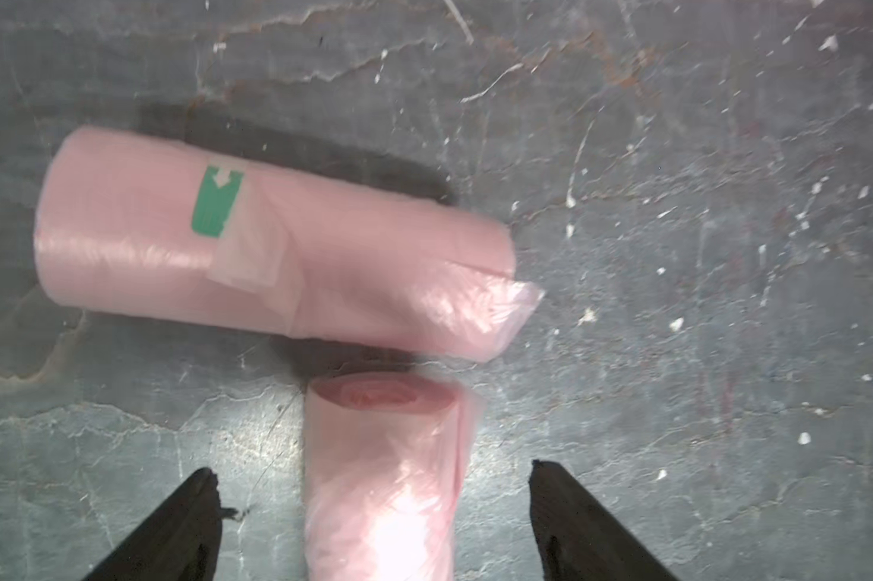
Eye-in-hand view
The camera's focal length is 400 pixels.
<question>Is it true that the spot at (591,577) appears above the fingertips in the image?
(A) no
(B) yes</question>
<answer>A</answer>
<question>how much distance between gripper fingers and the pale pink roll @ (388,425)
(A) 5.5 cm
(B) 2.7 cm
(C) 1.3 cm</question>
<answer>B</answer>
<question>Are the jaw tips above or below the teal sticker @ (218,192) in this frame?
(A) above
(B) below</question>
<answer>B</answer>
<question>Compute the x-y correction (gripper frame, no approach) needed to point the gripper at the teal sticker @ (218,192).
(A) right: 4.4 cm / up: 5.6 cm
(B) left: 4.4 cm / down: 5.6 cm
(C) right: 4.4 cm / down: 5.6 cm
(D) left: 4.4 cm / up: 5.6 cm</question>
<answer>D</answer>
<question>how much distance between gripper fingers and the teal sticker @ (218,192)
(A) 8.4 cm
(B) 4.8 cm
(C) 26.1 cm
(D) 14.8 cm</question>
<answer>A</answer>
